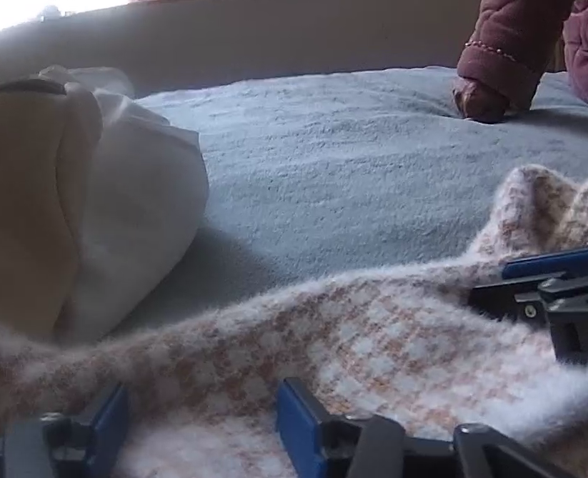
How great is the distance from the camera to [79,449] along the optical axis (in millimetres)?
95

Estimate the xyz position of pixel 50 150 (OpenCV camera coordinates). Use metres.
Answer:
(-0.112, -0.043, 0.229)

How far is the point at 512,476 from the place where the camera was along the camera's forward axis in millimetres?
82

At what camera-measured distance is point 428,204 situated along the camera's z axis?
12.43 inches

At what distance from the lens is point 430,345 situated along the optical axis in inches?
7.08

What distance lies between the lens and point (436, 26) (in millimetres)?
1361

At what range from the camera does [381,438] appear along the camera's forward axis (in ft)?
0.32

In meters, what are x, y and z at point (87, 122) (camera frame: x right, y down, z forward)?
(-0.105, -0.062, 0.257)

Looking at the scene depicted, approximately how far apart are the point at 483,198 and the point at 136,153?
211 millimetres

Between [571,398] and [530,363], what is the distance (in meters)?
0.02

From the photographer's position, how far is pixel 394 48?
1364mm

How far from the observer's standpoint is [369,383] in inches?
6.70

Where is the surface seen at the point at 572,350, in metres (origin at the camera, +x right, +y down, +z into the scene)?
(0.095, 0.035, 0.159)

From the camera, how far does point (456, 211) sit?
1.005 feet
